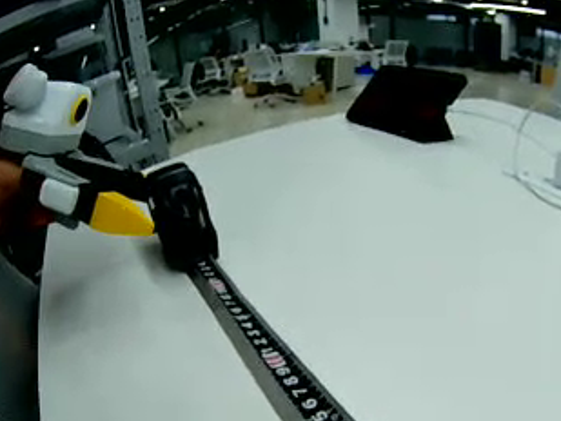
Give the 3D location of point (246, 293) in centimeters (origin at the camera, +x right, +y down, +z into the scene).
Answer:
(-2.6, 6.1, 28.3)

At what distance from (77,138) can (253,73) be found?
509.6cm

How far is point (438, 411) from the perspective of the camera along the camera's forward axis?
170mm

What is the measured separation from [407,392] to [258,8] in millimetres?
6588

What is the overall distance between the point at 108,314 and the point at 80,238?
0.220 m

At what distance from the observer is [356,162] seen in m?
0.496

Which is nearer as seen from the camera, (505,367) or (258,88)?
(505,367)

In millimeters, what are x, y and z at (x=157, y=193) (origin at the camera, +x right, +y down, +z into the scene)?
(-111, -20, 339)

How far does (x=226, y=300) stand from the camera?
27.0 centimetres

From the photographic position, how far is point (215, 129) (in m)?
3.771

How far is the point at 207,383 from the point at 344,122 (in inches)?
22.77

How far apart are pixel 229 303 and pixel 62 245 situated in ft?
1.060

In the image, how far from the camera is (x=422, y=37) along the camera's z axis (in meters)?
5.421

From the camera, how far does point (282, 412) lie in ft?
0.606

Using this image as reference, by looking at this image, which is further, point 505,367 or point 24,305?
point 24,305

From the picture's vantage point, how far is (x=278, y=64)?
486.7cm

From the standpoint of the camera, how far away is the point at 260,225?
0.373 metres

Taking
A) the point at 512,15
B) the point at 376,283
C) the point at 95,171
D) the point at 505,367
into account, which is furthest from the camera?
the point at 512,15

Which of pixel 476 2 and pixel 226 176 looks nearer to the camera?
pixel 226 176

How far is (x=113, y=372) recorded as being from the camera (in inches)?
9.03

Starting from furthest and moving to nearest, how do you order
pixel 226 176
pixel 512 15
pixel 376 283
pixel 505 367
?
pixel 512 15 → pixel 226 176 → pixel 376 283 → pixel 505 367

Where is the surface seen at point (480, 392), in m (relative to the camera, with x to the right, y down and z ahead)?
(0.111, 0.097, 0.174)

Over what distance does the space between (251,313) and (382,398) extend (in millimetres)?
107
